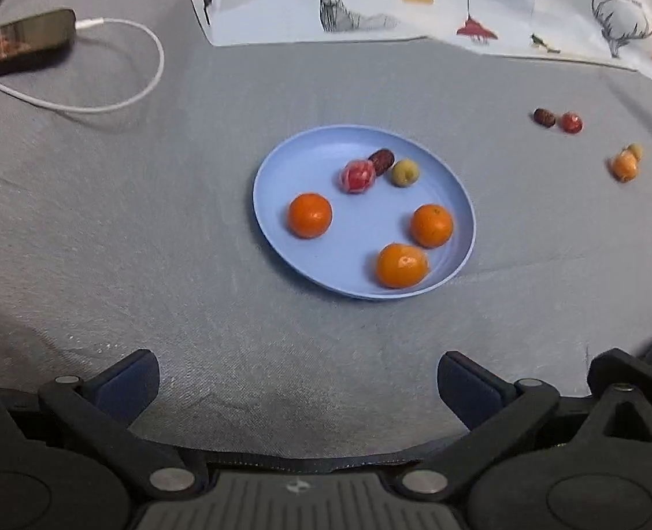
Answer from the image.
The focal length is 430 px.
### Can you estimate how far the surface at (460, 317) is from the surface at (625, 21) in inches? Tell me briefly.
Close to 31.2 inches.

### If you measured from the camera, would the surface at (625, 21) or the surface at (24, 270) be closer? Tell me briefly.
The surface at (24, 270), I think.

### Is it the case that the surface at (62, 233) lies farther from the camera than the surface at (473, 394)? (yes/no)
yes

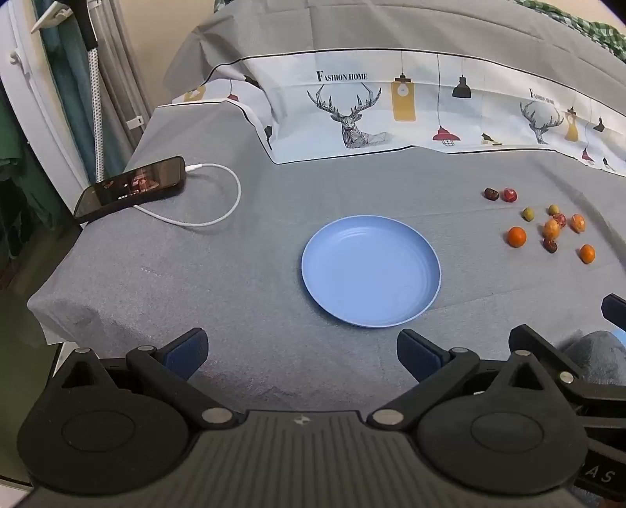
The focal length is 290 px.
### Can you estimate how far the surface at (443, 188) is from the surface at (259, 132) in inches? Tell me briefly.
Close to 15.4 inches.

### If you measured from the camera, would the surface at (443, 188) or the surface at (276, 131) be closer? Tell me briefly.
The surface at (443, 188), I think.

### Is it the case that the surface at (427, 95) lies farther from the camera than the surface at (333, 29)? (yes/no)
yes

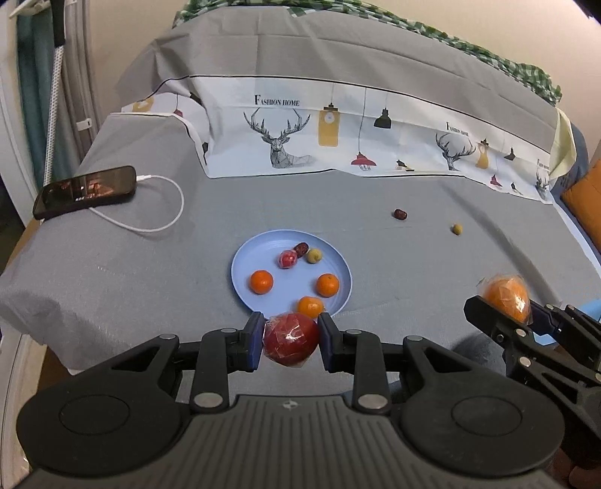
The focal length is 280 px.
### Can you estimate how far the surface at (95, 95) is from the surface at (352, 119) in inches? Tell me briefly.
Close to 36.5 inches.

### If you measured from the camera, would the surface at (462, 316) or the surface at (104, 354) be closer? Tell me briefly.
The surface at (104, 354), I think.

